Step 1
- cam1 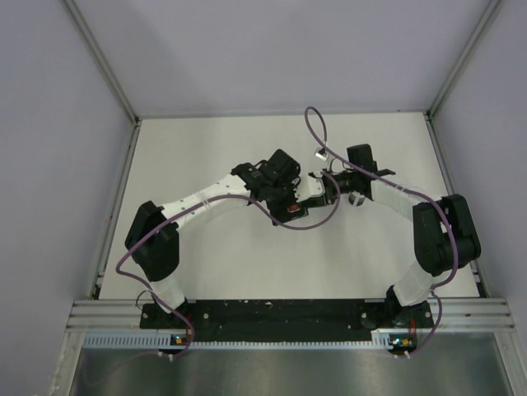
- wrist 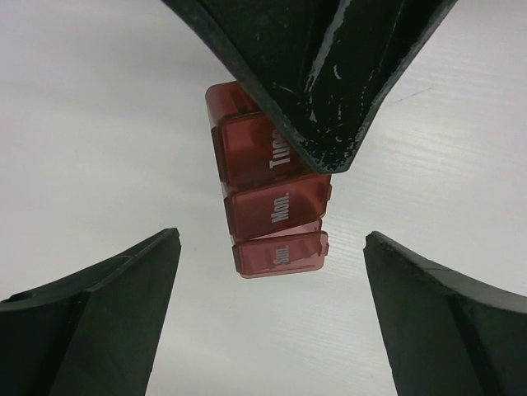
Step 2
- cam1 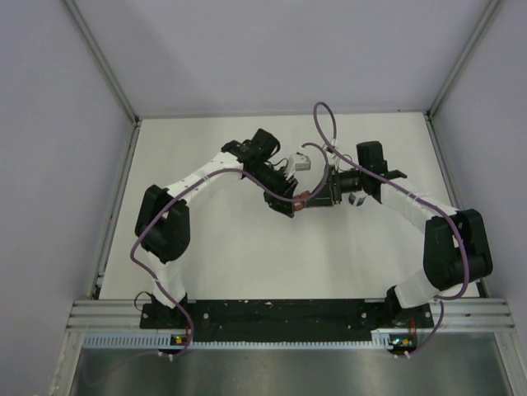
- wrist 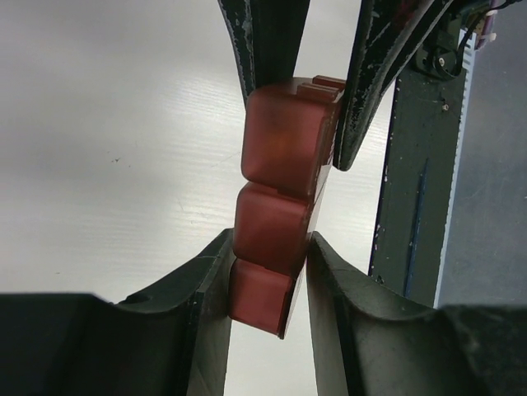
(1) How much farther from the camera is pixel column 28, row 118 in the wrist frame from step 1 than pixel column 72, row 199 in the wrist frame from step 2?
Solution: 57 mm
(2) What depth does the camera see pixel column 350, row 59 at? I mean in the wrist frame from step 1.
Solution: approx. 76 mm
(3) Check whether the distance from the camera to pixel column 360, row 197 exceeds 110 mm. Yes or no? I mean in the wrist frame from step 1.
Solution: yes
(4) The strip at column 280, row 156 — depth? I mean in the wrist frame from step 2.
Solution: approx. 84 mm
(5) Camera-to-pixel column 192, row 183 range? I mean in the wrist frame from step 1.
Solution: approx. 271 mm
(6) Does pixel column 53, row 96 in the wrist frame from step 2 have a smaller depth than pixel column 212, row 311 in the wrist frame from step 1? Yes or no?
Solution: yes
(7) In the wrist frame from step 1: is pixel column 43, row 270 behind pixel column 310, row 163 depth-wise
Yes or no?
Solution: yes
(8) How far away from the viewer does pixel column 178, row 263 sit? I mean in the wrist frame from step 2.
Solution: approx. 261 mm
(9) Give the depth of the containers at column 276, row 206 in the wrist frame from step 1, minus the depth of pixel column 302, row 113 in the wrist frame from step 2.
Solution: 37 mm
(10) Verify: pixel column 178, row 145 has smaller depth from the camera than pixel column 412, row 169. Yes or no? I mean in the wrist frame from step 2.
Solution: yes
